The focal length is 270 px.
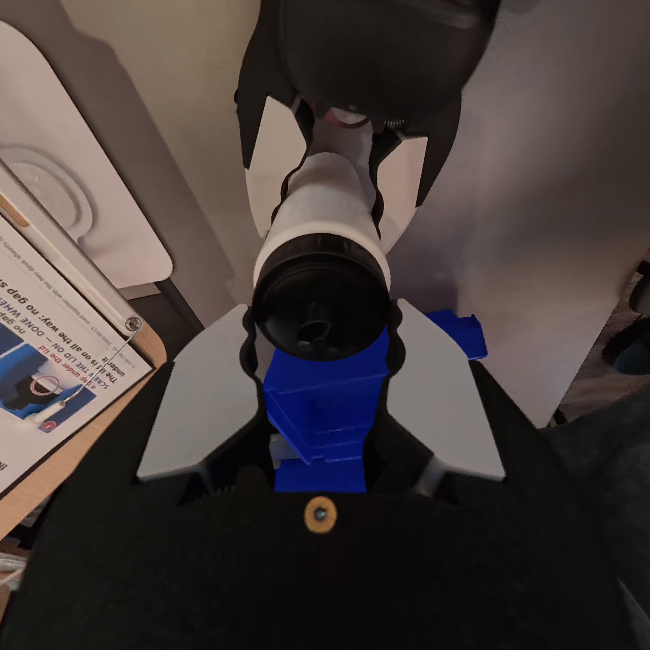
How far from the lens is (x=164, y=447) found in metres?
0.064

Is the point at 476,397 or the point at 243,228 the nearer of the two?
the point at 476,397

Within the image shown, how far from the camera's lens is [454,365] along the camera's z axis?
0.088 m

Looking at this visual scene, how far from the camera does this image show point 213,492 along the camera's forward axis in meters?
0.065

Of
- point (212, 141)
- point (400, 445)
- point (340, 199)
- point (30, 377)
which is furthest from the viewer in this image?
point (212, 141)

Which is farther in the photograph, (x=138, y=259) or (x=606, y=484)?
(x=138, y=259)

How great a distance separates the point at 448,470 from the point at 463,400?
2.2 cm

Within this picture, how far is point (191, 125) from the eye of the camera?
244mm

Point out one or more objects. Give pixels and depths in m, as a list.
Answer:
- black lid [321, 299]: 0.113 m

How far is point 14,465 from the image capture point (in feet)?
0.631

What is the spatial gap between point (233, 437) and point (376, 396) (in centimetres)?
47.7

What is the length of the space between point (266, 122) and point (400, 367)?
0.461 feet

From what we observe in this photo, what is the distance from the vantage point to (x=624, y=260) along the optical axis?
332 mm

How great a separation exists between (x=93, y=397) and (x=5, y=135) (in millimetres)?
252

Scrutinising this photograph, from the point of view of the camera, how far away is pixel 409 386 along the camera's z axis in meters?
0.080

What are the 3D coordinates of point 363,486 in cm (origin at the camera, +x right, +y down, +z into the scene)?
(8.7, 36.6, 61.6)

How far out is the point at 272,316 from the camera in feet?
0.397

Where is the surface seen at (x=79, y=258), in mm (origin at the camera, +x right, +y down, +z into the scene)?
(-168, -46, 187)
